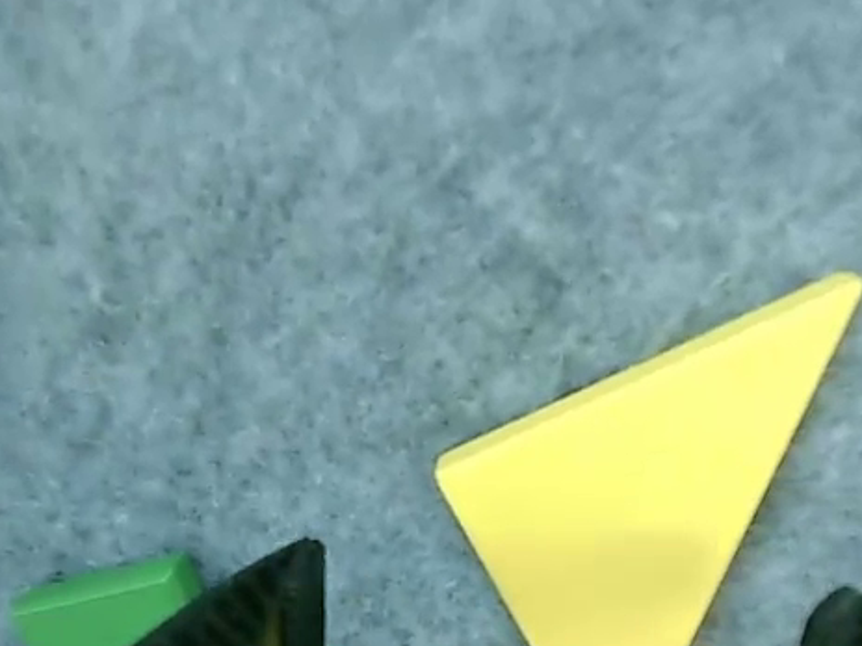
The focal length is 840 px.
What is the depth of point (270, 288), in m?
0.143
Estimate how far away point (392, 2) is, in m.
0.127
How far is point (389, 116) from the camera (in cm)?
13.1
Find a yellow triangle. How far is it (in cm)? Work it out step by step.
Pixel: (606, 507)
Opposite edges: (514, 422), (742, 534)
Apparent span = √((742 - 514)² + (534 - 422)²) = 254 px
True span ≈ 4.0 cm
Distance from the camera = focal length · true span / apparent span = 840 · 4.0 / 254 = 13.2 cm
